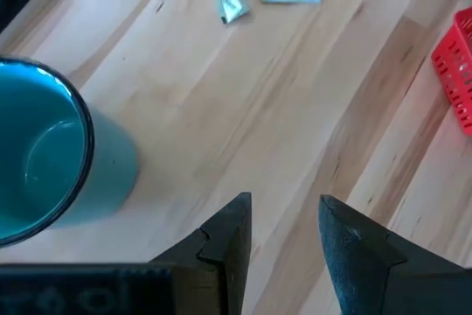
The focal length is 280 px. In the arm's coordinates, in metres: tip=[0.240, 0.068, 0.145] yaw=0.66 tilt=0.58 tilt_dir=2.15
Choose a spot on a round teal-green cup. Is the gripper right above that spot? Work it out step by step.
Round teal-green cup: at (34, 150)
Spot straight below the gripper: (267, 218)
Error right in the picture ≈ -0.200 m
Error up in the picture ≈ 0.057 m
Picture right, in the arm's axes = (cos(yaw), sin(yaw)) = (cos(0.66), sin(0.66)) = (0.790, 0.613)
Picture up, in the arm's axes = (-sin(yaw), cos(yaw)) = (-0.613, 0.790)
Move = error right × picture right + error up × picture up = -0.200 × (0.790, 0.613) + 0.057 × (-0.613, 0.790) = (-0.193, -0.078) m
Target = tip + move = (0.240, 0.068) + (-0.193, -0.078) = (0.047, -0.010) m
Distance to move = √((-0.193)² + (-0.078)²) = 0.208 m
Lined up (within 0.02 m)? 0.208 ≥ 0.02, so no
